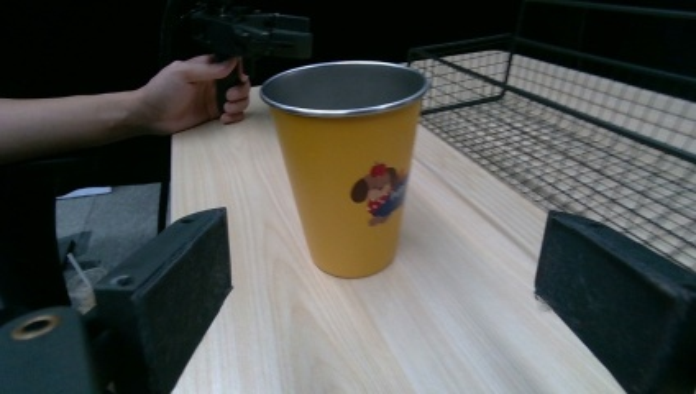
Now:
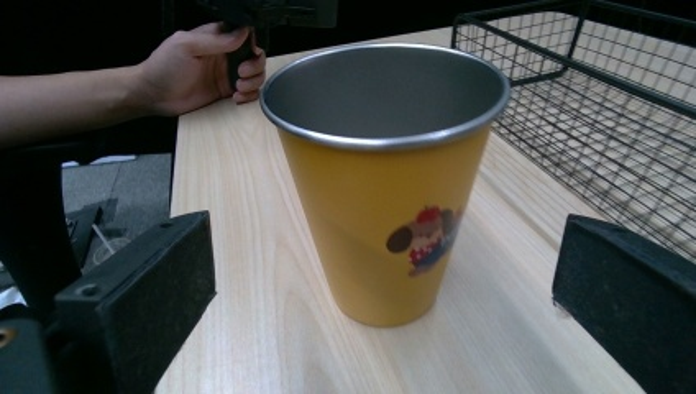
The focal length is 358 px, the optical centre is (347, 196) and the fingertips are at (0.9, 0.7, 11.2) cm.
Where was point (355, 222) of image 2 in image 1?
[327, 177]
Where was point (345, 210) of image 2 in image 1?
[320, 167]
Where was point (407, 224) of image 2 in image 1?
[364, 177]
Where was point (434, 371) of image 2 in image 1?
[396, 310]
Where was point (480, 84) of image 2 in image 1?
[413, 83]
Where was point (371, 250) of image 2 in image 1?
[340, 201]
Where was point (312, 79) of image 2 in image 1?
[296, 83]
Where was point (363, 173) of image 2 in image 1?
[332, 135]
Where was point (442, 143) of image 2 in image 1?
[385, 112]
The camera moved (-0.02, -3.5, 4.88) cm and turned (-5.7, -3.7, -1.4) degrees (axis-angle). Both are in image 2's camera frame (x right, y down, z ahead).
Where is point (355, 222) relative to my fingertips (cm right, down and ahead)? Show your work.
Same point in image 1: (327, 177)
Lens distortion: small
With the camera's turn undone = (327, 177) rotated by (5.7, 3.7, 1.4) degrees = (351, 141)
Parallax in y = 141 - 222 = -81 px
Pixels from centre = 141 - 196 = -55 px
Depth = (focal length · move down - pixels from centre · move ahead) / parallax = (358 · (-3.5) - (-55) · 4.88) / (-81) = (-1253 - (-268.4)) / (-81) = -984.6 / (-81) = 12.2 cm
Right of the camera = (x - centre x) · depth / focal length = (355 - 347) · 12.2 / 358 = 0.3 cm
Down from the camera = (y - centre y) · depth / focal length = (222 - 196) · 12.2 / 358 = 0.9 cm
From the fingertips = (right, down, depth) - fingertips = (0.3, 0.9, 12.2) - (0.9, 0.7, 11.2) = (-0.6, 0.2, 1.0) cm
Would the fingertips close on that exact spot? maybe
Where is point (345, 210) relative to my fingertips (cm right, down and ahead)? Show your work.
Same point in image 1: (320, 167)
Lens distortion: small
With the camera's turn undone = (320, 167) rotated by (5.7, 3.7, 1.4) degrees = (344, 130)
Parallax in y = 130 - 210 = -80 px
Pixels from centre = 130 - 196 = -66 px
Depth = (focal length · move down - pixels from centre · move ahead) / parallax = (358 · (-3.5) - (-66) · 4.88) / (-80) = (-1253 - (-322.08)) / (-80) = -930.92 / (-80) = 11.6 cm
Right of the camera = (x - centre x) · depth / focal length = (345 - 347) · 11.6 / 358 = -0.1 cm
Down from the camera = (y - centre y) · depth / focal length = (210 - 196) · 11.6 / 358 = 0.5 cm
From the fingertips = (right, down, depth) - fingertips = (-0.1, 0.5, 11.6) - (0.9, 0.7, 11.2) = (-1.0, -0.2, 0.4) cm
Would the fingertips close on that exact spot? yes
